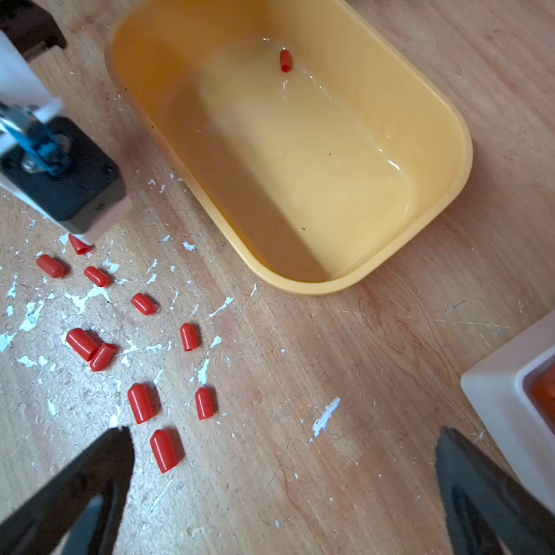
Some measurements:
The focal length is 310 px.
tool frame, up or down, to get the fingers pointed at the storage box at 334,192 up
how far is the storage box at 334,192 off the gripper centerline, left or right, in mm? right by 35 mm
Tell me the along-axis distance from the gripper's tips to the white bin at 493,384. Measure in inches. about 2.6 in
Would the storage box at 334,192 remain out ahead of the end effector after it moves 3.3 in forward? yes
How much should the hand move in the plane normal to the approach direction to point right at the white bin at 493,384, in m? right by 0.112 m, down by 0.041 m
